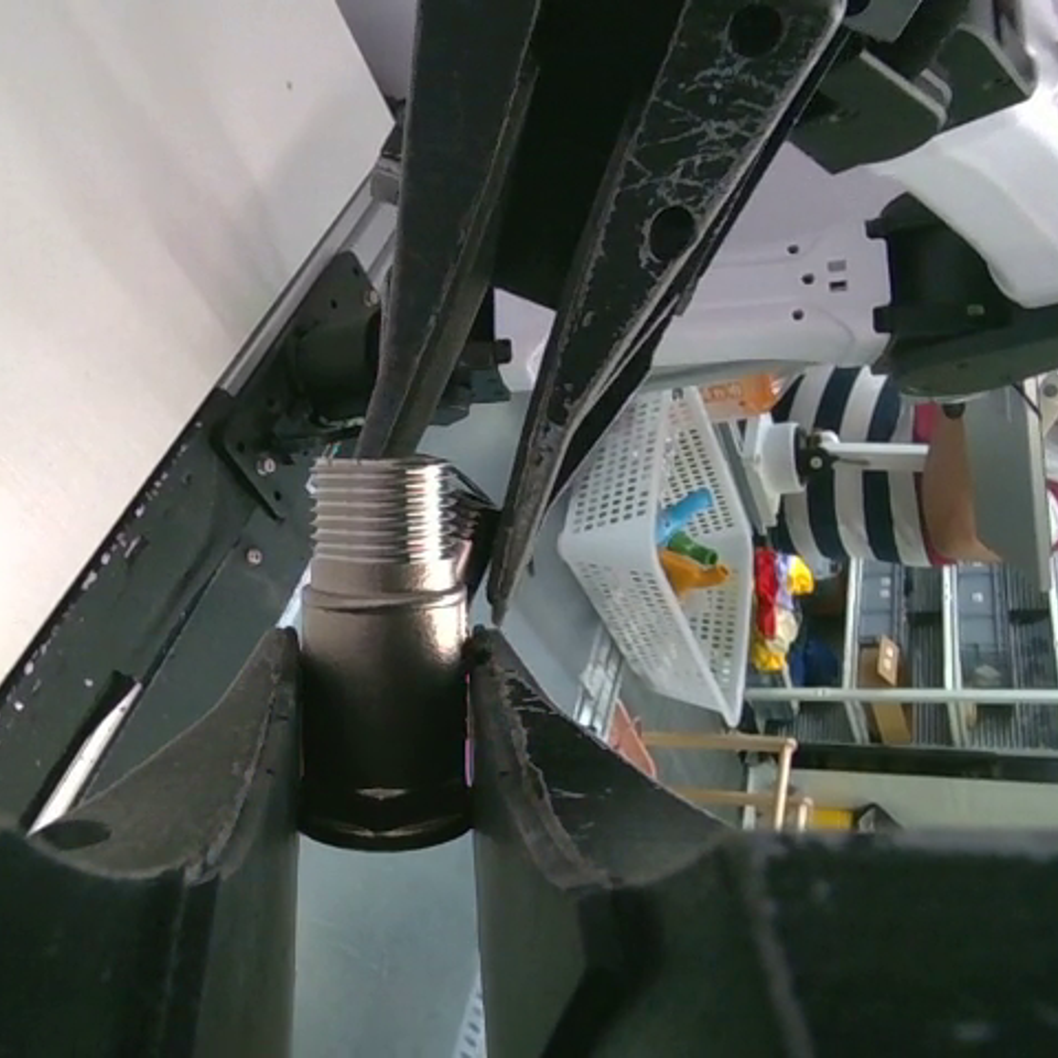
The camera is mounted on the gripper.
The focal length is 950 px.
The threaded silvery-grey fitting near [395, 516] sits 0.121 meters from the camera.
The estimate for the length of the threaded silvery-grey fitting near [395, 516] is 0.050 meters.
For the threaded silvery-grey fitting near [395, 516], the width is 0.021 meters.
